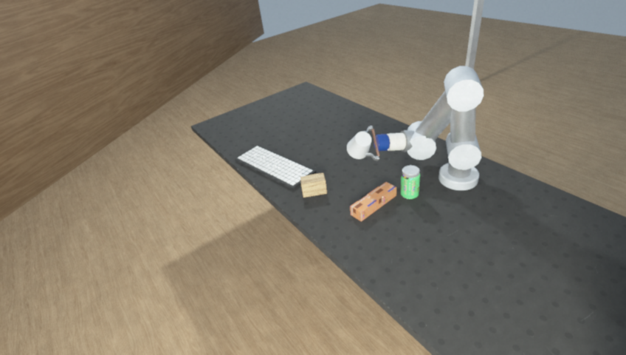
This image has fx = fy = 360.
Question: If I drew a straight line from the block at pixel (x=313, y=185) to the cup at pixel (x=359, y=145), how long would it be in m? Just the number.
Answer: 0.22

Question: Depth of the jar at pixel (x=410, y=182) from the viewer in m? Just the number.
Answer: 1.21

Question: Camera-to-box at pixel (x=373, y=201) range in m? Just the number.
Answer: 1.21

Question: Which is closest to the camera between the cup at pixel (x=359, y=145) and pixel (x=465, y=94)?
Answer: pixel (x=465, y=94)

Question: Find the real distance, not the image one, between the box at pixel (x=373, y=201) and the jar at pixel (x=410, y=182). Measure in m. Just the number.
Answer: 0.14

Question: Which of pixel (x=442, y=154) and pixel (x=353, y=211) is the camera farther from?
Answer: pixel (x=442, y=154)

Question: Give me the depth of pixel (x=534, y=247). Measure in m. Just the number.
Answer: 1.03

